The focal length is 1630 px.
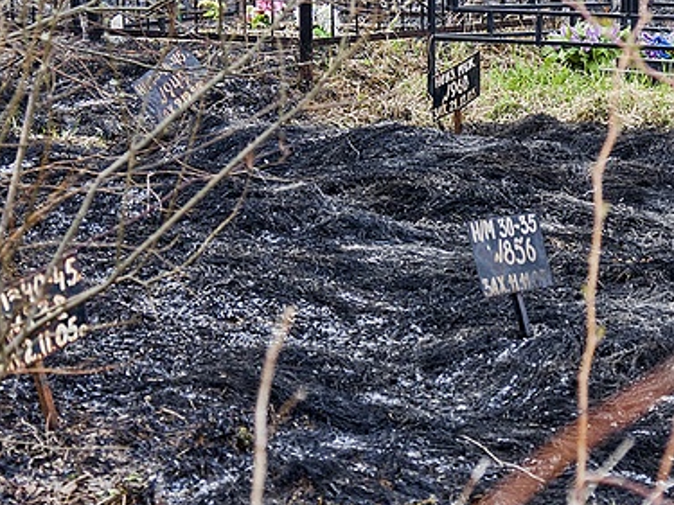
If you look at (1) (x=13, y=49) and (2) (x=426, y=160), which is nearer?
(1) (x=13, y=49)

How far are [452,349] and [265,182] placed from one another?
220cm

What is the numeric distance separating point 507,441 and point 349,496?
65 centimetres

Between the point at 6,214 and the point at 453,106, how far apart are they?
625 centimetres

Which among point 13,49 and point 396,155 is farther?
point 396,155

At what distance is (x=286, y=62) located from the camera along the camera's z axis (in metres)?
9.09

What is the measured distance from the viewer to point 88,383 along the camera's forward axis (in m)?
4.98

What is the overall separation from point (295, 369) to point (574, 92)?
4.55 m

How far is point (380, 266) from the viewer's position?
254 inches

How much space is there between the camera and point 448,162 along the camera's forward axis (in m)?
7.90

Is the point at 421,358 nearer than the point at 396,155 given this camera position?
Yes

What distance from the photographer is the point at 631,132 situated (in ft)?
27.6

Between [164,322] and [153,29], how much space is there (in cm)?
475

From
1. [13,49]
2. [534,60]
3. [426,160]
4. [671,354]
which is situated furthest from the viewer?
[534,60]

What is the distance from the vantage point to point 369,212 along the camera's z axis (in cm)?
712

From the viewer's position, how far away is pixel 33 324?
2.59 meters

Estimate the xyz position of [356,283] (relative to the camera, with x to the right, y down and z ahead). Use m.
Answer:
(0.08, 0.12, 6.27)

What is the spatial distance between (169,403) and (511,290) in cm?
125

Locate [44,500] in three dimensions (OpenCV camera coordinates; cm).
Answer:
(-72, 61, 409)

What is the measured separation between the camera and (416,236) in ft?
22.6

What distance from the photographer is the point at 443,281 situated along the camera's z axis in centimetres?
622

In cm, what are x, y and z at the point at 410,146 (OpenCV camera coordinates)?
(37, -54, 827)

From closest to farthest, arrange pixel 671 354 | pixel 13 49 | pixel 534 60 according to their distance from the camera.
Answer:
pixel 13 49, pixel 671 354, pixel 534 60
